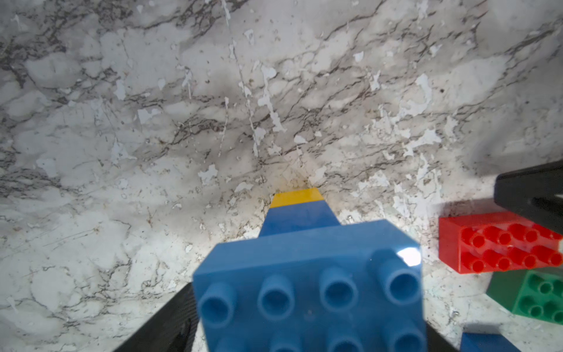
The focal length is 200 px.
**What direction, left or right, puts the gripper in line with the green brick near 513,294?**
Right

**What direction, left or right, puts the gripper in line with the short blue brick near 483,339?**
Right

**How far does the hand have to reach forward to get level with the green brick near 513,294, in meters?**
0.027 meters

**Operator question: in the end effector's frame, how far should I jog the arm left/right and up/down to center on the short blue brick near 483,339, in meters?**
Right 0.158 meters, down 0.087 meters

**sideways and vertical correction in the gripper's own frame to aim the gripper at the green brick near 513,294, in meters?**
Right 0.161 meters, down 0.041 meters

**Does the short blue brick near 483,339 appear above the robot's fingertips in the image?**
No

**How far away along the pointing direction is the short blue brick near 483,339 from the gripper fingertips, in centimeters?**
2.2 centimeters

